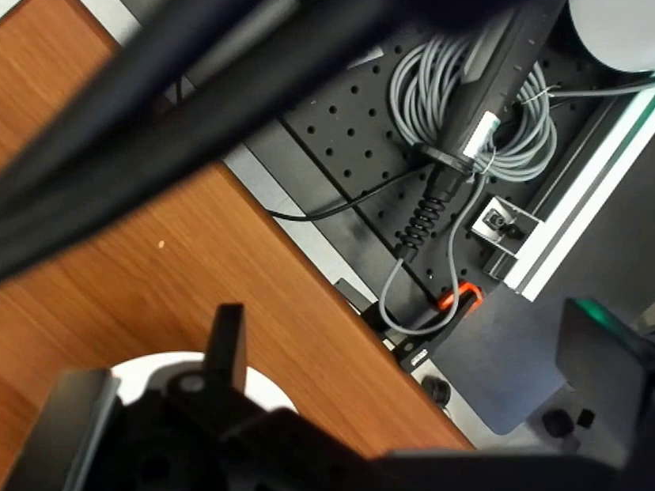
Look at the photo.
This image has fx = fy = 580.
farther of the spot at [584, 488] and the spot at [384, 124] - The spot at [384, 124]
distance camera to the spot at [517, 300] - 594 millimetres
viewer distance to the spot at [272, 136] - 488 millimetres
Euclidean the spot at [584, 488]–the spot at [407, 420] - 480 millimetres
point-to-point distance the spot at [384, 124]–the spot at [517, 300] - 234 millimetres
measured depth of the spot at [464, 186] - 537 millimetres
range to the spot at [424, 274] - 551 millimetres
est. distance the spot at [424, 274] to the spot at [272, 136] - 193 millimetres
